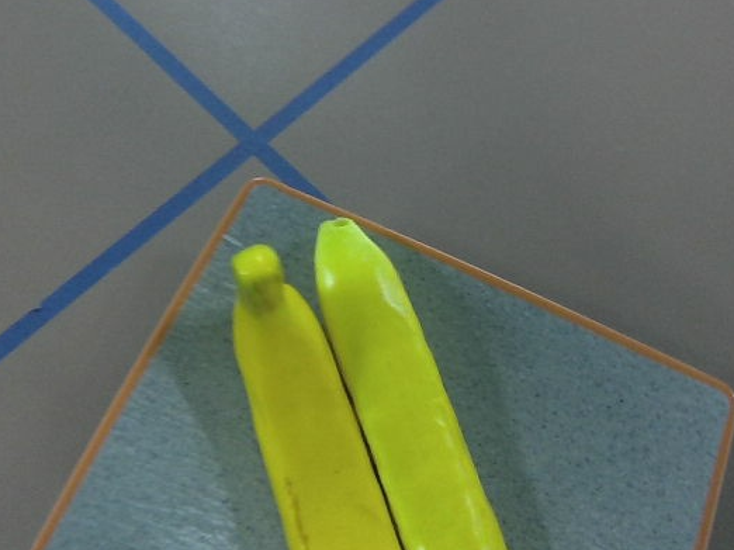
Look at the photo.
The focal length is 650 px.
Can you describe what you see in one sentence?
Two long yellow objects, at least one resembling a banana, lie side by side on a speckled grey-blue board with an orange-brown edge, on a grey surface marked with crossing blue lines.
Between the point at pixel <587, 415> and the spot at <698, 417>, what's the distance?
About 1.6 inches.
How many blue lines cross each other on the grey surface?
Two blue lines.
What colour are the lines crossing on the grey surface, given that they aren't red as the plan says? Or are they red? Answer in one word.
Blue
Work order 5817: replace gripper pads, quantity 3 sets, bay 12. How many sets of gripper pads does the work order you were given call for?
3 sets
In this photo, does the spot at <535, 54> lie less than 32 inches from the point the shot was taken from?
Yes.
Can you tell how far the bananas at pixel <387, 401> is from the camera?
About 8.9 inches.
